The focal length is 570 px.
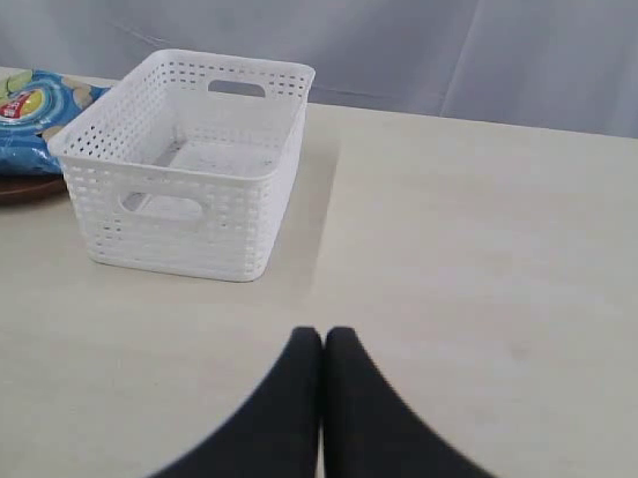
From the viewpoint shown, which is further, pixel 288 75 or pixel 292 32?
pixel 292 32

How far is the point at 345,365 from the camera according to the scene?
0.10m

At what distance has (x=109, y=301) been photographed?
1.231 ft

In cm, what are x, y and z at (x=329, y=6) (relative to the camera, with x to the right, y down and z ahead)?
(1.5, -32.3, 78.8)

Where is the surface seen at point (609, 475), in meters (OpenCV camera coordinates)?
(0.151, 0.123, 0.304)

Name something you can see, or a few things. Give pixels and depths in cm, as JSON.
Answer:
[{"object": "basket", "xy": [188, 162], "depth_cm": 52.3}]

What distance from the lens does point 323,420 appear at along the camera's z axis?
10.0 cm

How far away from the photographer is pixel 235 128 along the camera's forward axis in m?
0.54

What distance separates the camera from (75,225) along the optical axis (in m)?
0.44

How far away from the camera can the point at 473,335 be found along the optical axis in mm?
378

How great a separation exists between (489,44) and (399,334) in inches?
22.56

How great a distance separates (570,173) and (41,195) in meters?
0.48

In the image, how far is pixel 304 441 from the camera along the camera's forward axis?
0.244 feet

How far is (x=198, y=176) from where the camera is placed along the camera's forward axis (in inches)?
13.29

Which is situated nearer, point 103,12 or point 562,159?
point 562,159

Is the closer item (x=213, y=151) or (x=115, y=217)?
(x=115, y=217)

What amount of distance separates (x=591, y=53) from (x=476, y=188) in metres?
0.40

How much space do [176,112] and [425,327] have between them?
31.3 centimetres
